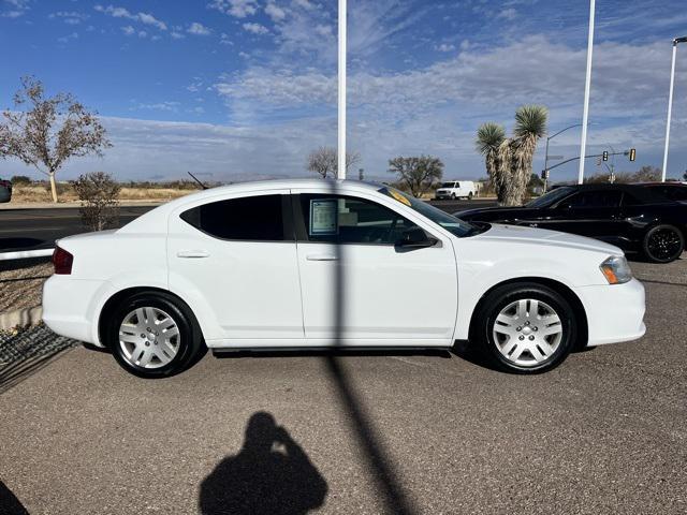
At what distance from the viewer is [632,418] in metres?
3.38

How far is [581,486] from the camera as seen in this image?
105 inches

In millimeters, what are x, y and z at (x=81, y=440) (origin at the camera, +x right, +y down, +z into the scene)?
(-1652, 1152, 3266)

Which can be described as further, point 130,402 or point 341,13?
point 341,13

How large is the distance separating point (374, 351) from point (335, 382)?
56 cm

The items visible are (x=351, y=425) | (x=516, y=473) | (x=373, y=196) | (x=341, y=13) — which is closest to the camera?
(x=516, y=473)

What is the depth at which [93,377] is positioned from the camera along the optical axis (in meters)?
4.29

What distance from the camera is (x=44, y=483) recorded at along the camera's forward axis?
2801 millimetres

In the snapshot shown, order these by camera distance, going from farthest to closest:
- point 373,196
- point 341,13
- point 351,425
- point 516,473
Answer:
point 341,13 → point 373,196 → point 351,425 → point 516,473

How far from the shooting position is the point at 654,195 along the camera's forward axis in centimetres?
952

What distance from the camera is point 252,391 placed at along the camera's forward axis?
12.9 feet

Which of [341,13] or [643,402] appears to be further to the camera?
[341,13]

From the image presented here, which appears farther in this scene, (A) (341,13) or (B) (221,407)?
(A) (341,13)

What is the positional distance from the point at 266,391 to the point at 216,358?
95 cm

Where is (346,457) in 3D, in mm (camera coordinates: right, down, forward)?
(16, 1157, 2998)

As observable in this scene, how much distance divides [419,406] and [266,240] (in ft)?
5.59

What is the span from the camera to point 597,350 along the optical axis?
4688mm

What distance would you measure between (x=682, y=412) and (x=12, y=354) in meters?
5.49

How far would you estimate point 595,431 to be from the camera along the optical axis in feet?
10.6

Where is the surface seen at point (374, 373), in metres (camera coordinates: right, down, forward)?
(0.25, 0.95, 4.22)

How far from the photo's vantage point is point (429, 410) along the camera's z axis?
140 inches

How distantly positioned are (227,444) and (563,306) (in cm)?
267

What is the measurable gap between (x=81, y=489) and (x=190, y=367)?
1699 millimetres
